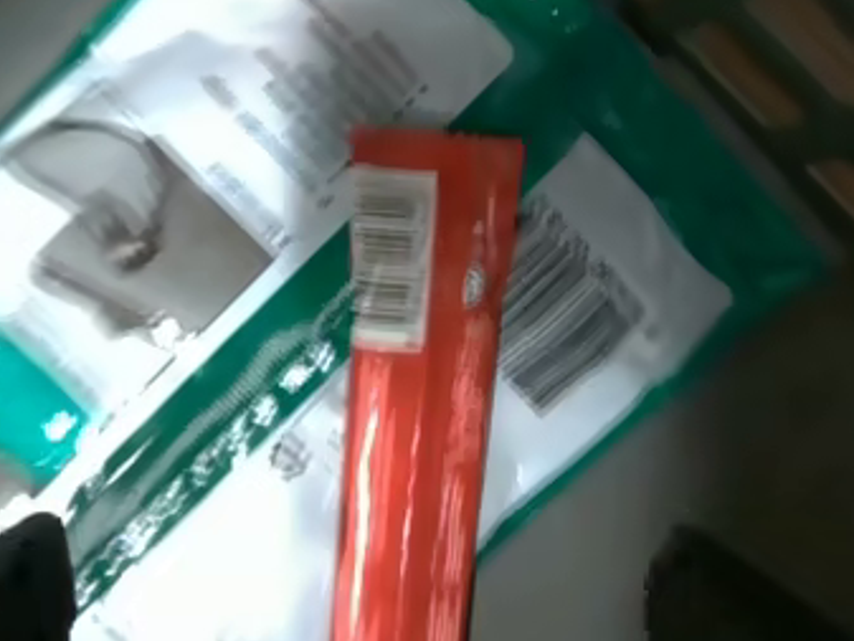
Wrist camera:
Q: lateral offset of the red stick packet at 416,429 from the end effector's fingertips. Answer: right 1.0 centimeters
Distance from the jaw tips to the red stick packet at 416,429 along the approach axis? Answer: 5.9 centimeters
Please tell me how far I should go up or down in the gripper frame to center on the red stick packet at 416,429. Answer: down 2.4 centimeters
